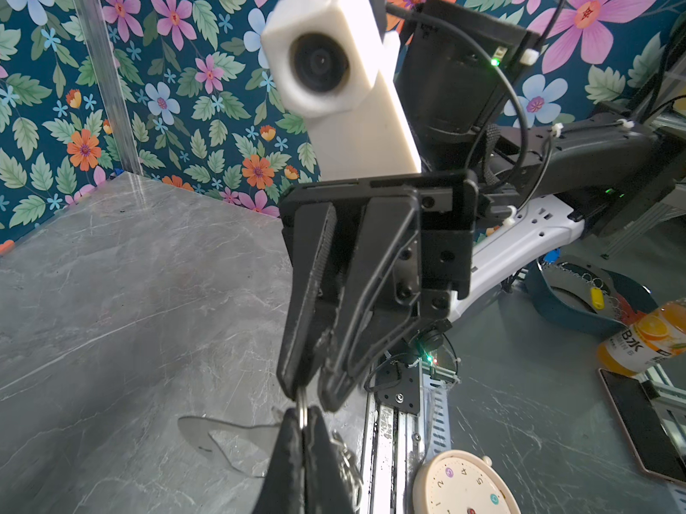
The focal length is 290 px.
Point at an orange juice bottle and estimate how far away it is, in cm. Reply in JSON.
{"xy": [640, 350], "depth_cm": 51.7}
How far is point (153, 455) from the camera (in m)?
0.372
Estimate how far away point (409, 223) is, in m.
0.122
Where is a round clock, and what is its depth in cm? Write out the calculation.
Pixel: (457, 484)
Opposite edges: (414, 482), (503, 482)
Size in the image = 503 − 414 = 89 px
Real size ≈ 11.9 cm
Depth = focal length × real size ÷ size in the image = 290 × 11.9 ÷ 89 = 38.8 cm
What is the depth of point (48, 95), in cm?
57.5
